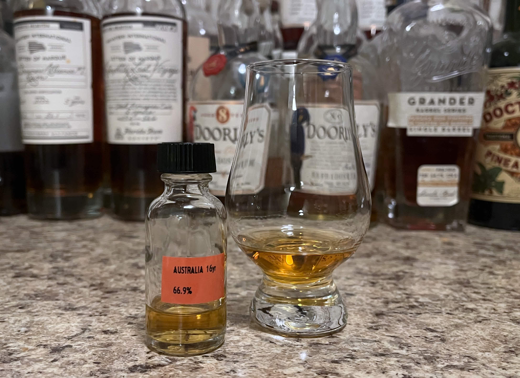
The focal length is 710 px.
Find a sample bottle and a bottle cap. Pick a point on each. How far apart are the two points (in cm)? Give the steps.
Sample bottle: pixel (185, 255), depth ≈ 28.2 cm
Bottle cap: pixel (186, 158), depth ≈ 27.2 cm
Gap across the image ≈ 3.8 cm
Depth gap = 28.2 − 27.2 = 1.0 cm
Straight-line distance = √(gap across the image² + depth gap²) = √(3.8² + 1.0²) = 3.9 cm
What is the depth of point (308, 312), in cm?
29.1
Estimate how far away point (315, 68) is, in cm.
29.6
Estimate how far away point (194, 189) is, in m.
0.286
